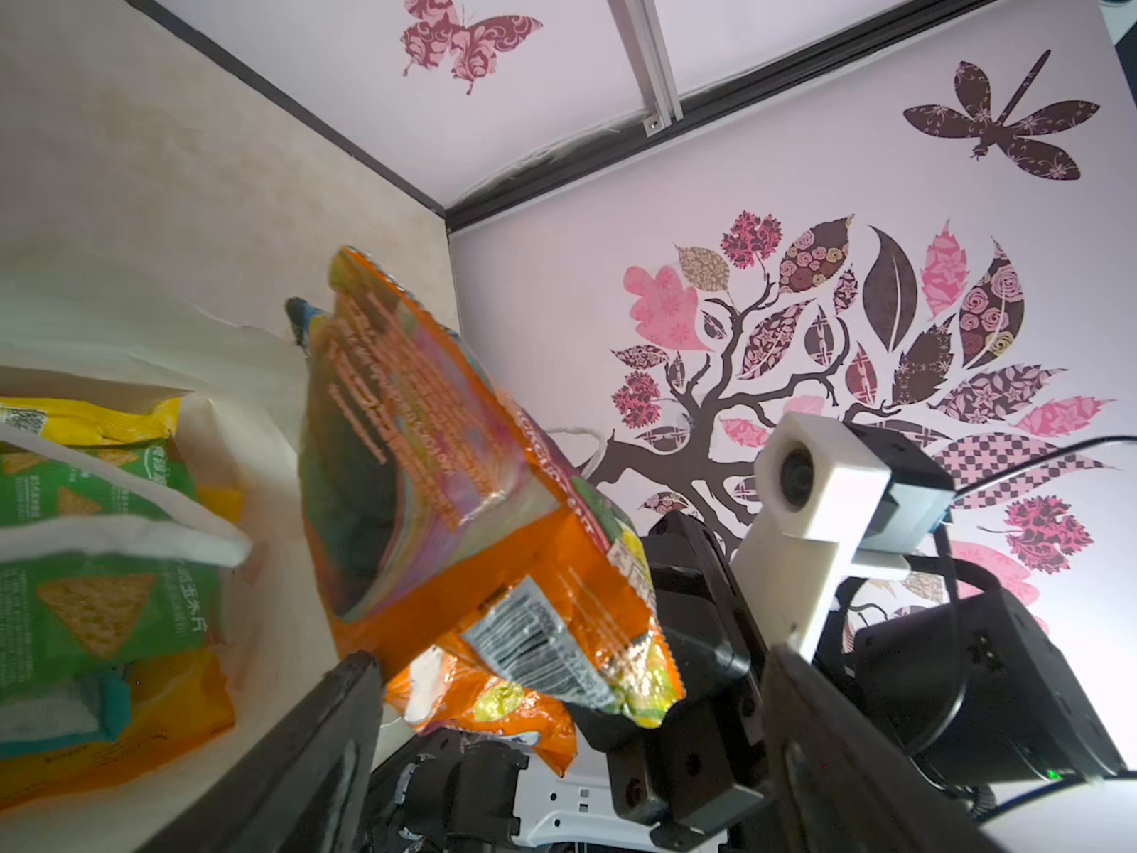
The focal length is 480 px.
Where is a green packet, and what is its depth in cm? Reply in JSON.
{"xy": [22, 629], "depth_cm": 21.4}
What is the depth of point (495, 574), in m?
0.097
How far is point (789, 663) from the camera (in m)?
0.081
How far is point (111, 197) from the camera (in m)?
0.384
